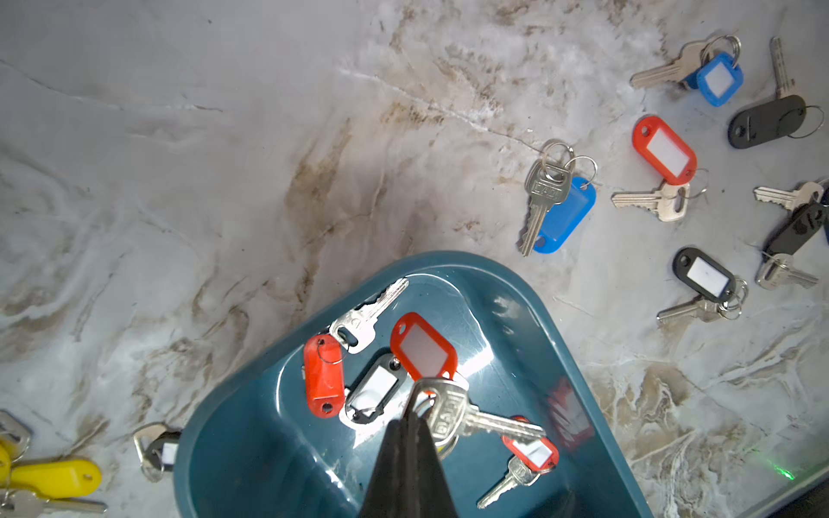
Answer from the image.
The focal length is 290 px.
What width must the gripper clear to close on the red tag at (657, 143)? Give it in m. Best guess: 0.022 metres.
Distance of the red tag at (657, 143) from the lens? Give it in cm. The depth is 17.3 centimetres.
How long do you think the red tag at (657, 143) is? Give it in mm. around 49 millimetres
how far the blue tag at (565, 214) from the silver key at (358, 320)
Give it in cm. I get 13.3 centimetres.
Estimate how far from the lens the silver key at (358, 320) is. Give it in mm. I'd estimate 161 millimetres.
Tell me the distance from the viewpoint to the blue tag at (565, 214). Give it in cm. About 17.1 centimetres.
